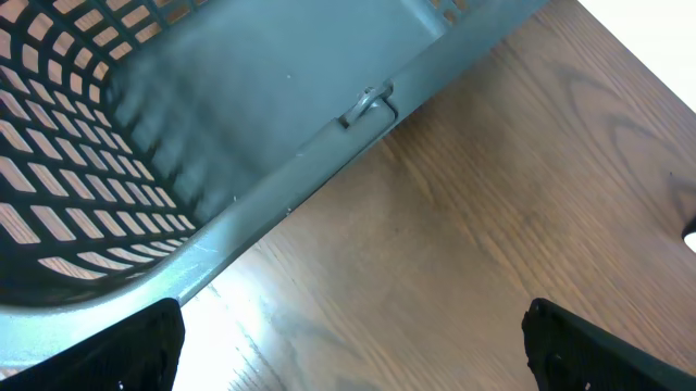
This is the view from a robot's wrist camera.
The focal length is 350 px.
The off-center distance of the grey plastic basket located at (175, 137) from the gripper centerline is 191 mm left.
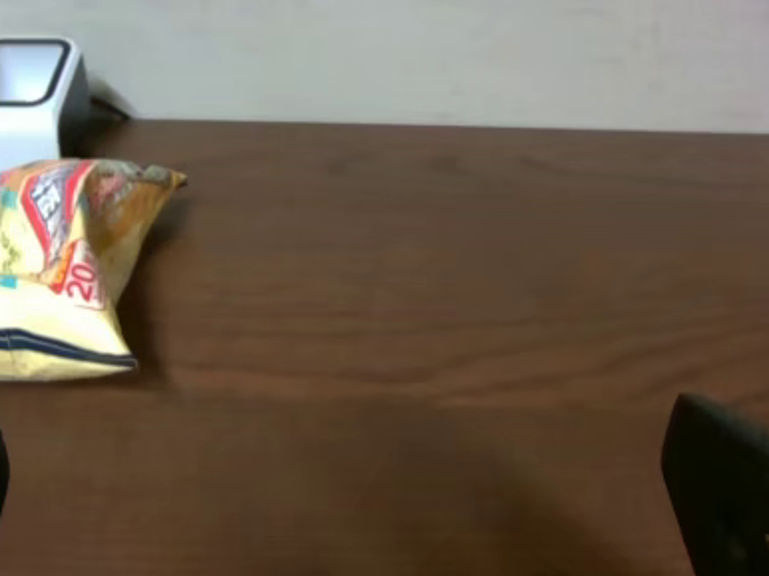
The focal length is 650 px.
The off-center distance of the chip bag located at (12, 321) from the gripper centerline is 140 mm left.
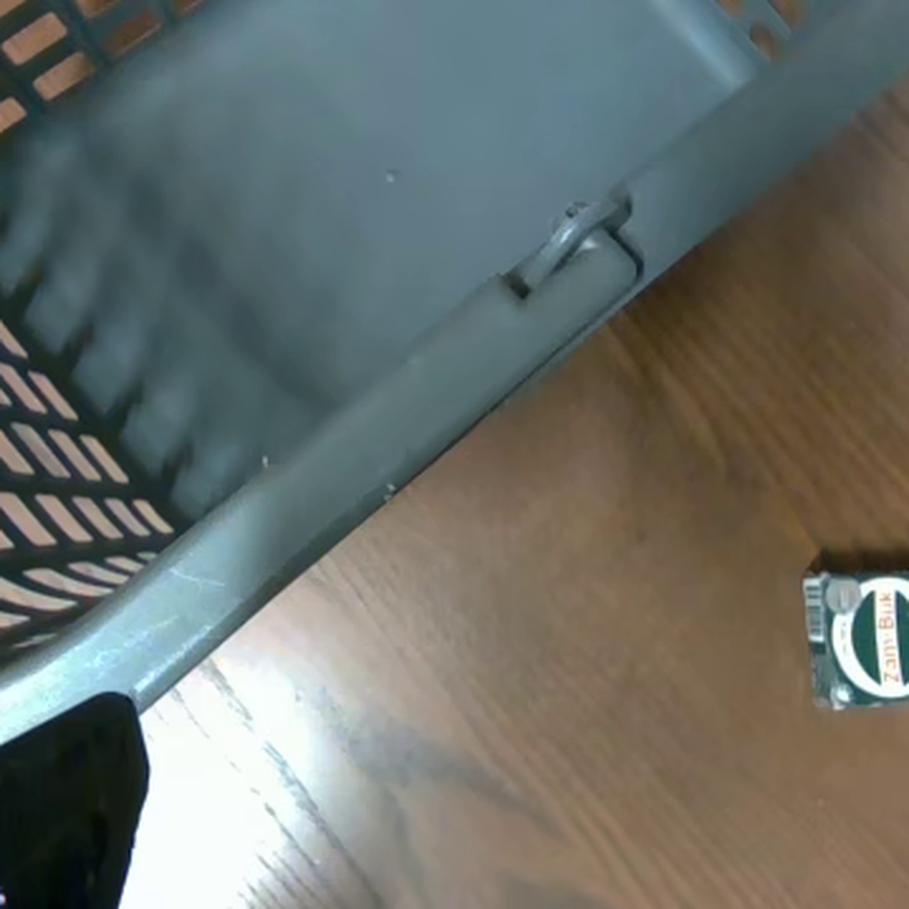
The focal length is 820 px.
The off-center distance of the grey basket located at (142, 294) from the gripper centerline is 188 mm left.
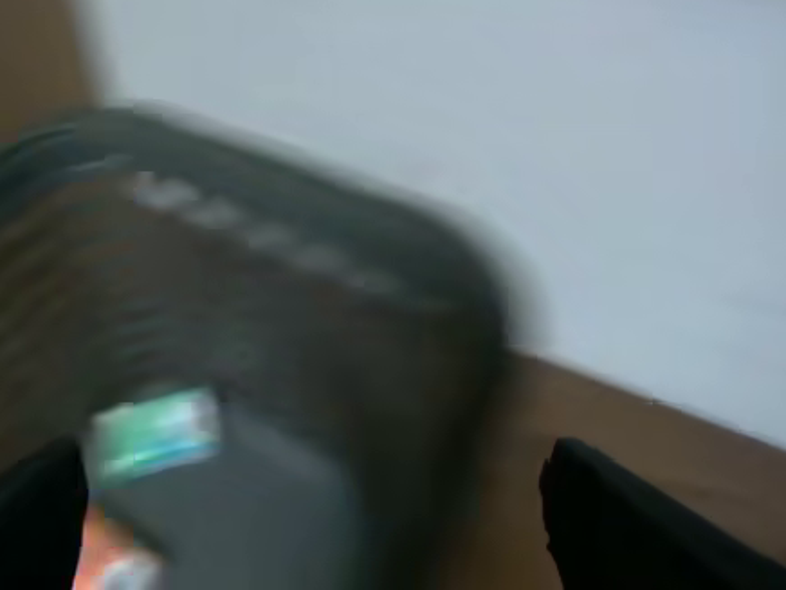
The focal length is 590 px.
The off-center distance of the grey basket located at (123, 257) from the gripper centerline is 126 mm left.
